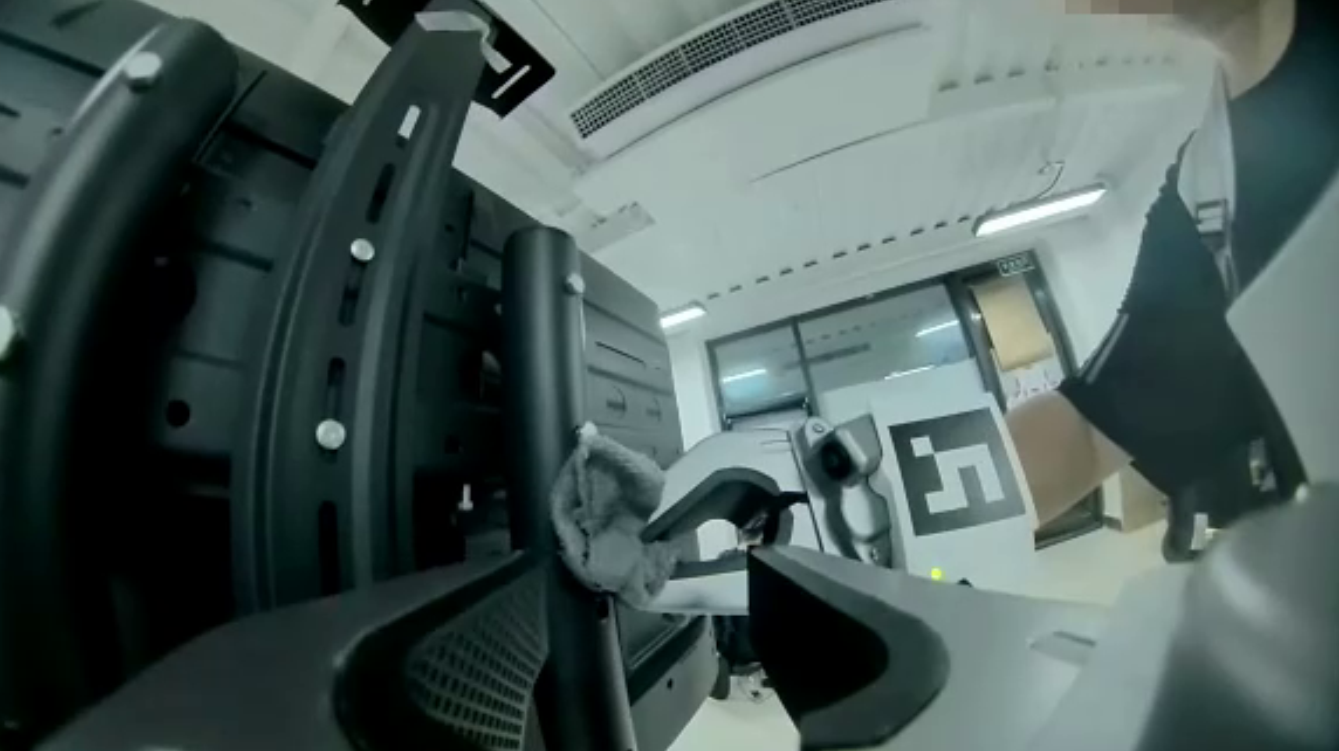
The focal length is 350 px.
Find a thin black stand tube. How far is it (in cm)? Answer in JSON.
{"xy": [586, 707], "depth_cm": 14.0}
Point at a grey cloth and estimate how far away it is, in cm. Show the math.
Pixel: (607, 494)
Edge pixels: (583, 584), (649, 460)
Size in pixels = √((649 − 583)² + (584 − 460)²) = 140 px
Physical size ≈ 5.8 cm
Distance from the camera = focal length × physical size / size in pixels = 350 × 5.8 / 140 = 14.5 cm
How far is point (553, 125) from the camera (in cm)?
144.2
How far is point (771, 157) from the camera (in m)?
1.45
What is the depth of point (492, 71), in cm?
33.5
